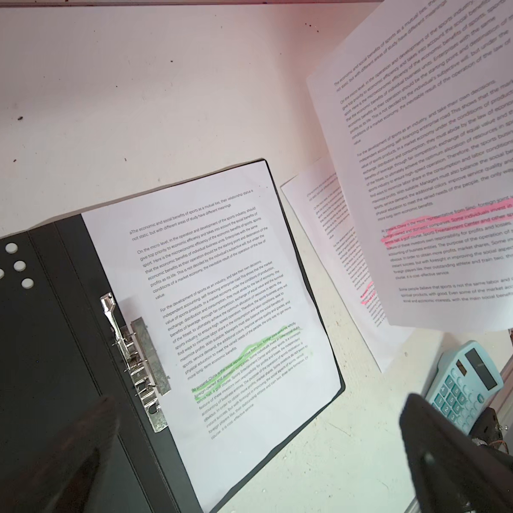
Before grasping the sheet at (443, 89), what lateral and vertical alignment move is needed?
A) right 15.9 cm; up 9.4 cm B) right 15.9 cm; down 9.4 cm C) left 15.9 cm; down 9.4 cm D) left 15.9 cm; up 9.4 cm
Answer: A)
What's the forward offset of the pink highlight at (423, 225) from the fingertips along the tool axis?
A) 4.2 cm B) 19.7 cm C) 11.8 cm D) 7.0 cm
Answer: B)
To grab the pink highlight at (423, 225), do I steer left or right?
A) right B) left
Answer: A)
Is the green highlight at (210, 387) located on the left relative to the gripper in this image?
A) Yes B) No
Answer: A)
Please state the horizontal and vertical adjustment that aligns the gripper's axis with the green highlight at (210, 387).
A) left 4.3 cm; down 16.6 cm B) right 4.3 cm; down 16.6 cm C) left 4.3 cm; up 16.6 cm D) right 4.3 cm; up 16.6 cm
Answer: A)
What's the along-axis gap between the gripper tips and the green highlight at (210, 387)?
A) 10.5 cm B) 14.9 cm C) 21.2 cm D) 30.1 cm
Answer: B)
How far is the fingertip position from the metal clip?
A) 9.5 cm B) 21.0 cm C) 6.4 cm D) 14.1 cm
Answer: B)
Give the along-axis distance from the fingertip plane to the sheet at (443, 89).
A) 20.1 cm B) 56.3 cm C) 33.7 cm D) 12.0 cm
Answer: A)
